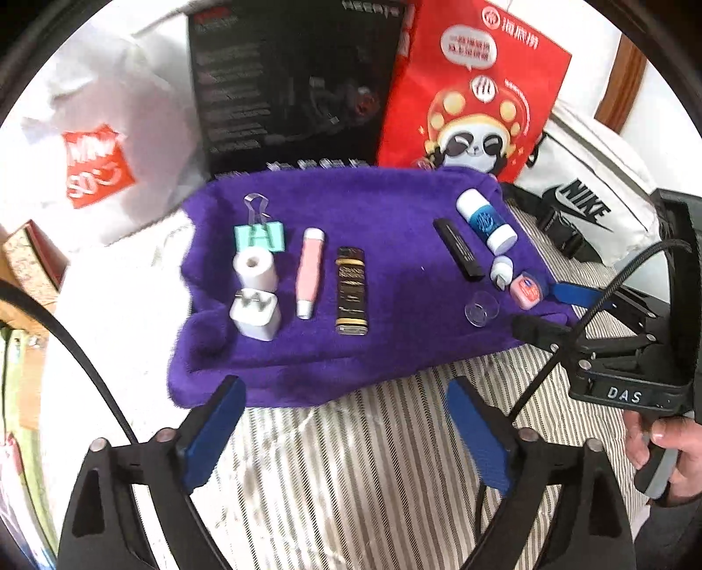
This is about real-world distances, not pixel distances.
<question>How long would a straight line from the spot at (x=236, y=502) to the spot at (x=233, y=194) be? Tell me briefly.</question>
<answer>Straight line: 272 mm.</answer>
<question>Where along the depth axis is the spot at (x=137, y=412), counting from the camera? Tell me briefly.</question>
<answer>Close to 155 mm.</answer>
<question>Report the depth value at the spot at (x=398, y=216). Tell me briefly.</question>
<answer>Roughly 276 mm.</answer>
<question>The spot at (x=355, y=213) — depth? Tell me briefly.</question>
<answer>Looks like 270 mm.</answer>
<question>Farther one, the spot at (x=236, y=502) or the spot at (x=325, y=196)? Tell me briefly.</question>
<answer>The spot at (x=325, y=196) is farther.</answer>
<question>What is the distance between the camera and the spot at (x=375, y=222)? Tell me briefly.</question>
<answer>That's 267 mm.</answer>
